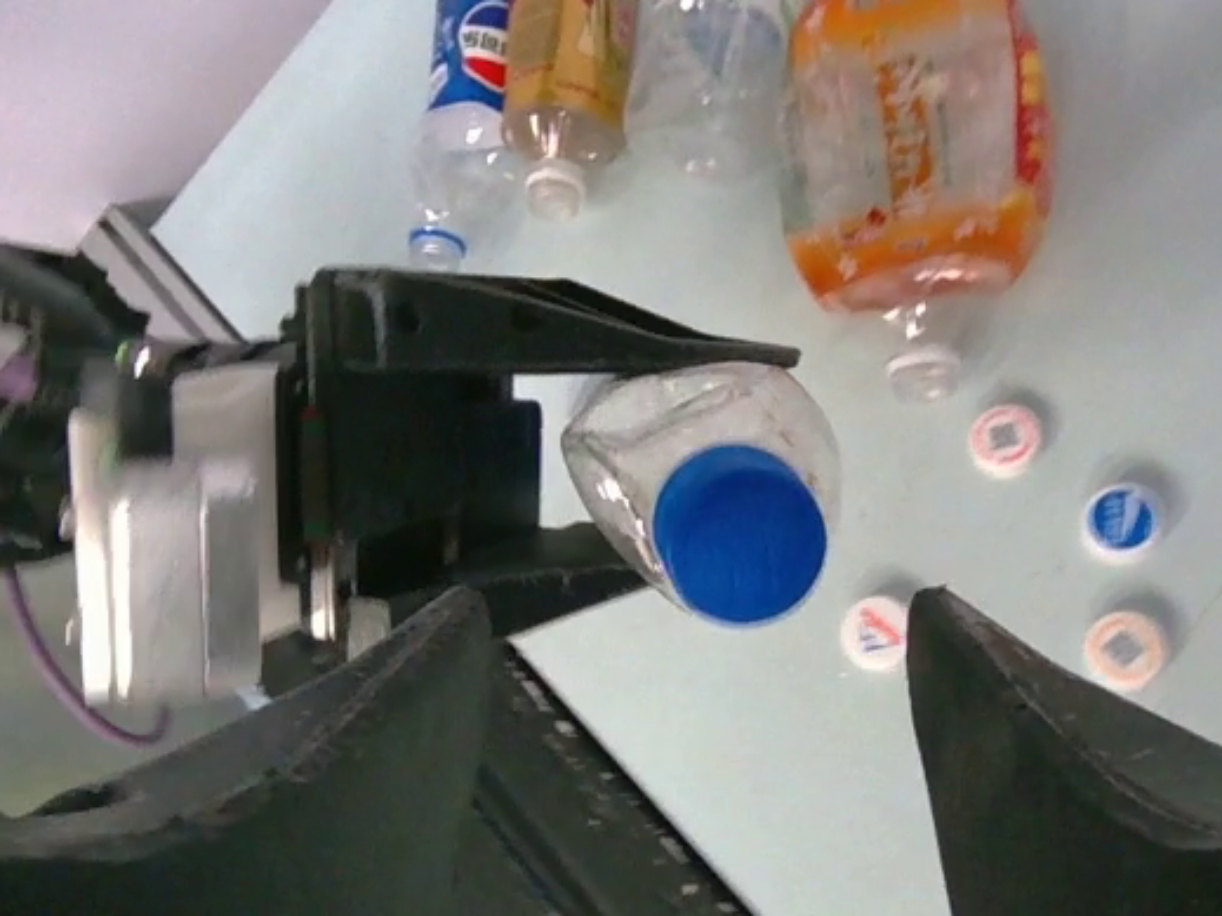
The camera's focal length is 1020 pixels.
If the only one of the orange bottle at pixel 917,130 and the blue cap at pixel 738,521 left unmoved is the one nearest the lens, is the orange bottle at pixel 917,130 left unmoved?
no

Of the statements the orange bottle at pixel 917,130 is nearer or the blue cap at pixel 738,521 is nearer, regarding closeness to the lens, which one is an error?
the orange bottle is nearer

Would the orange bottle at pixel 917,130 mostly fit inside a crop of the image's left half?
no

